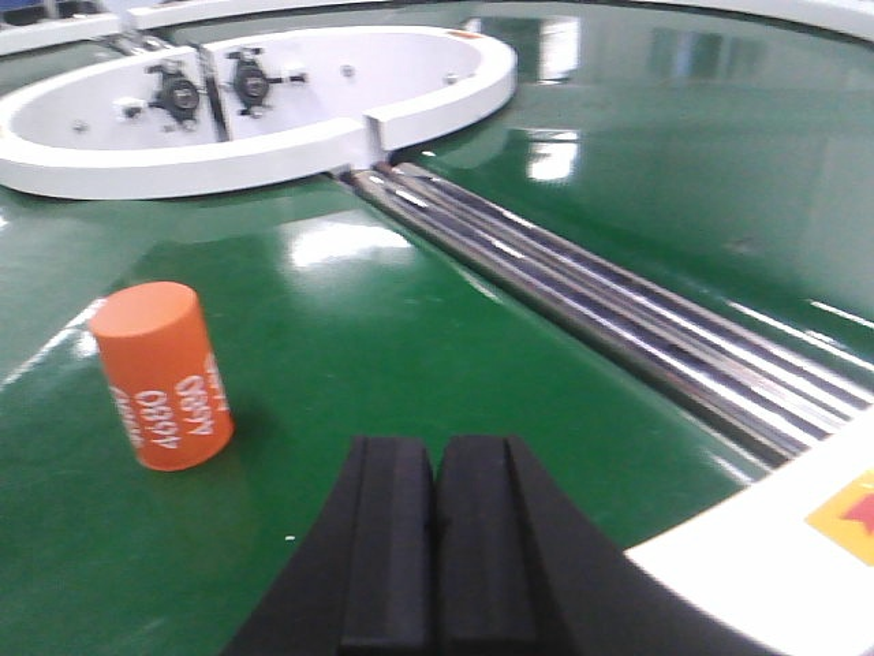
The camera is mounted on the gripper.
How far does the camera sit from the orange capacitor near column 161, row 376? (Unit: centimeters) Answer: Looks like 29.3 cm.
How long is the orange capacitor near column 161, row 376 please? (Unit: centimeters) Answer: It's about 8.9 cm long.
